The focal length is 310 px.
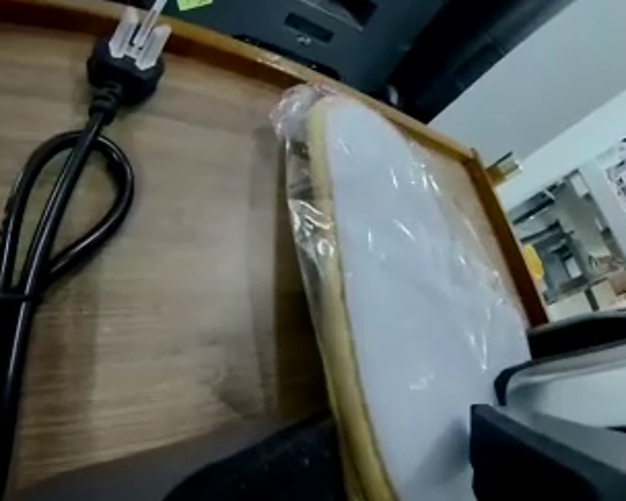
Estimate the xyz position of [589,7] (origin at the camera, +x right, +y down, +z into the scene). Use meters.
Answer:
(0.501, -0.510, 0.364)

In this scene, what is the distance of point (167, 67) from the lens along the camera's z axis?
0.150 metres

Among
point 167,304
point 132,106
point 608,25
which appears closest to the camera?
point 167,304

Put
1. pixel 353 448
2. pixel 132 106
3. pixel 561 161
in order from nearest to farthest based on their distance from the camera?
pixel 353 448 → pixel 132 106 → pixel 561 161

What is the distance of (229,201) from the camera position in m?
0.141

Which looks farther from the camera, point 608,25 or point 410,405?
point 608,25

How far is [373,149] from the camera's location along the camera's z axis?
0.136 metres

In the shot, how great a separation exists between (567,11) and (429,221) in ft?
2.341

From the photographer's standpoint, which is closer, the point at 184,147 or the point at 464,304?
the point at 464,304

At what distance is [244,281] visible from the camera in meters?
0.128

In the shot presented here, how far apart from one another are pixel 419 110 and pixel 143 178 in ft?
3.211

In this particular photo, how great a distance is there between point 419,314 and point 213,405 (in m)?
0.080

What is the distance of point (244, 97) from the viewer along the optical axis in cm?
16.8

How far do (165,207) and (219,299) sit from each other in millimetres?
42

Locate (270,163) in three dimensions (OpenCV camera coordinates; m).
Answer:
(-0.022, -0.044, 0.160)

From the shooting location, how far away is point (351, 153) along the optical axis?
13.1 cm

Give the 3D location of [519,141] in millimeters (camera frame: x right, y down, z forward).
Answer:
(397, -228, 507)

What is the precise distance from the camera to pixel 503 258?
0.245m

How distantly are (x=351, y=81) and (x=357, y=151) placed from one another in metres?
0.693

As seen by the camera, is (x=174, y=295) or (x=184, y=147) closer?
(x=174, y=295)

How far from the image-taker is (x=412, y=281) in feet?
0.372

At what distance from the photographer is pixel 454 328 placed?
0.356ft

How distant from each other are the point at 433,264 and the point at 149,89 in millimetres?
148
